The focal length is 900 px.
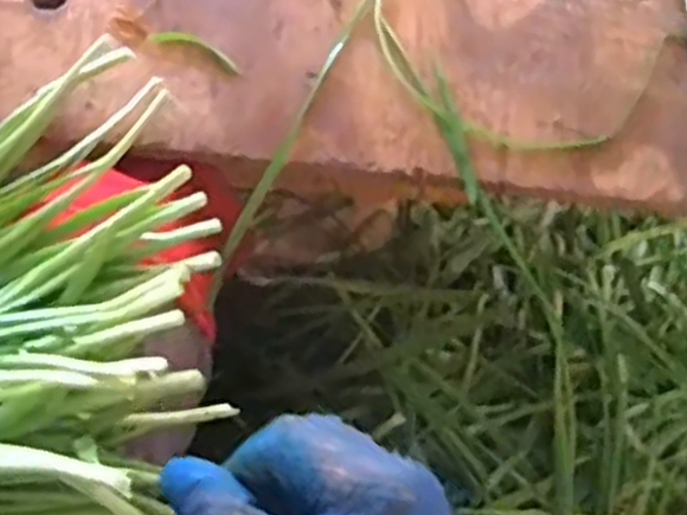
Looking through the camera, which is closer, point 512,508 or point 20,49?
point 20,49

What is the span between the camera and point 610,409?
0.583 meters

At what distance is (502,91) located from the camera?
457 millimetres

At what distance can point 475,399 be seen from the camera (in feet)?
1.889

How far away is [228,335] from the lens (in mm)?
617

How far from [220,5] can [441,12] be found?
11.8cm

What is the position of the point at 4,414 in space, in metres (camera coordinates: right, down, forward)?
(-0.118, 0.054, 0.332)

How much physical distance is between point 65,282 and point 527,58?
254 millimetres

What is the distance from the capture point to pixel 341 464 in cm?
30.7

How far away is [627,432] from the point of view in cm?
57.7

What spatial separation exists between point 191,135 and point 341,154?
0.246 feet

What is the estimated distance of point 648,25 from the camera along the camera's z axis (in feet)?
1.564

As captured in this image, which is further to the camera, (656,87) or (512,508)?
(512,508)

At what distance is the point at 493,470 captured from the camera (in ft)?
1.790

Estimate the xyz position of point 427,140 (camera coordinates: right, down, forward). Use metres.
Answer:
(0.042, -0.059, 0.449)

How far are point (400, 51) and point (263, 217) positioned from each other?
211mm

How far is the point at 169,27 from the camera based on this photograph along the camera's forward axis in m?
0.468

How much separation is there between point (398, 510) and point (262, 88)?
239 millimetres

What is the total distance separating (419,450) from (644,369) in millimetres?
196

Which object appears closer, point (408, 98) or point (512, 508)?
point (408, 98)

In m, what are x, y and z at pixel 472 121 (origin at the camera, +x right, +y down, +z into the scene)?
(0.066, -0.070, 0.455)
